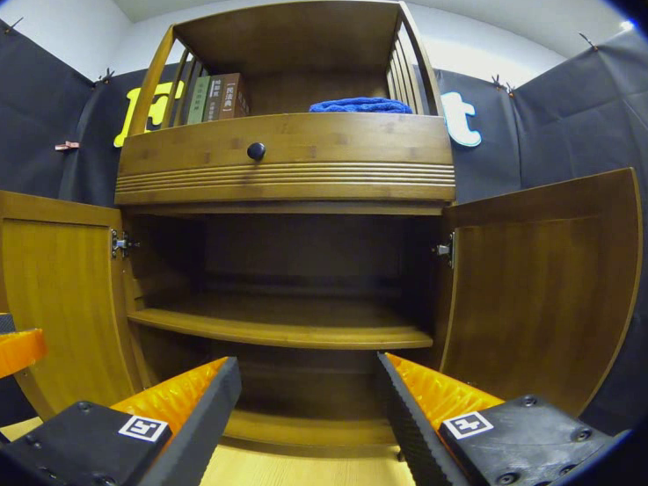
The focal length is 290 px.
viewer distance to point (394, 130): 36.8cm
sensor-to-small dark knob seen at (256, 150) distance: 35.5cm
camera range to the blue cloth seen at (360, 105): 44.9cm
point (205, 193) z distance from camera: 37.2cm
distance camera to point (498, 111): 95.0cm
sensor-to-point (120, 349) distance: 36.5cm
